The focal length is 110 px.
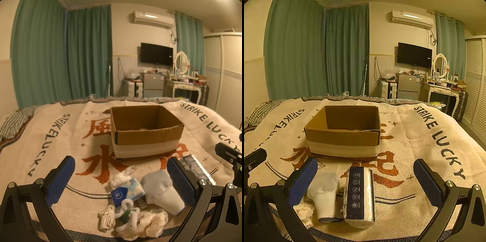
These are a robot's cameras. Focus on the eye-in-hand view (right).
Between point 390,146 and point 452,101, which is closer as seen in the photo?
point 390,146

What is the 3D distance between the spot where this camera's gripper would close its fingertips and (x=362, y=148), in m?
0.183

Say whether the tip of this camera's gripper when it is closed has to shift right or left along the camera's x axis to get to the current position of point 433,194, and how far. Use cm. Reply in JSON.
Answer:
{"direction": "right", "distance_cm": 4.9}

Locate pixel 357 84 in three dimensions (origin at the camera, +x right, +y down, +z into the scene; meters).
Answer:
(-0.162, -0.776, 2.311)

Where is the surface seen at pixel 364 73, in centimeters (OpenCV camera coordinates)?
(-1.8, -97.5, 221.3)

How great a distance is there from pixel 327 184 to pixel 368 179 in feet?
0.303

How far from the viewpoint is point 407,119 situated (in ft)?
1.653

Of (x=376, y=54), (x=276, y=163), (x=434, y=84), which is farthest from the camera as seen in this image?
(x=376, y=54)

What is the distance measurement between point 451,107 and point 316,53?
2.884 meters

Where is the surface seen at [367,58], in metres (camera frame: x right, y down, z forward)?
(0.058, -1.241, 2.040)

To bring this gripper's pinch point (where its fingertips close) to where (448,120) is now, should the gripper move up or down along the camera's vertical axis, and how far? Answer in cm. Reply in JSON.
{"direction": "up", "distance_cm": 4.6}

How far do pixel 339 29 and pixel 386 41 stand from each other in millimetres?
1019

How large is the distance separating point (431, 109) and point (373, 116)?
11.76 inches

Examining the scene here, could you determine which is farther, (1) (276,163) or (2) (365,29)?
(2) (365,29)

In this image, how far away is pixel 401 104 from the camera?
719 millimetres

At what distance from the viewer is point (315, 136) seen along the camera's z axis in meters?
0.292

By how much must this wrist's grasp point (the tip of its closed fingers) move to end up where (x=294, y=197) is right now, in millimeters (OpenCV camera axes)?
(-52, 12, -73)

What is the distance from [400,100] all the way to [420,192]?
674 millimetres

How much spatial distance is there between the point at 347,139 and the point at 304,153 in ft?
0.653

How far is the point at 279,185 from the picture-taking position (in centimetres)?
5.4

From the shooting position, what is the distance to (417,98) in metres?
1.912

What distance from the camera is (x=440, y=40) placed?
1.546m

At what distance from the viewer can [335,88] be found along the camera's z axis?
2.368 metres

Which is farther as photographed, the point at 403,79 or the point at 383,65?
the point at 383,65

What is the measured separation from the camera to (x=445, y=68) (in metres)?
1.779

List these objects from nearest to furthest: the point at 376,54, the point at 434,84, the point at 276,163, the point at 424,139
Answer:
the point at 276,163, the point at 424,139, the point at 434,84, the point at 376,54

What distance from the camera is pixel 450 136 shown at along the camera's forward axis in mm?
304
